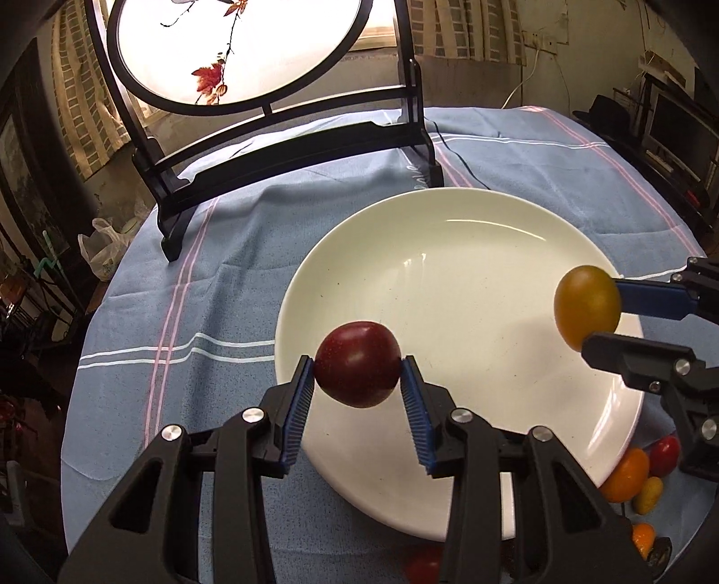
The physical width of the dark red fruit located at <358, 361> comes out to 1.4 inches.
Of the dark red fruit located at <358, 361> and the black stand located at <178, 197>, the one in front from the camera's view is the dark red fruit.
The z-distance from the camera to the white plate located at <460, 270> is 8.0 inches.
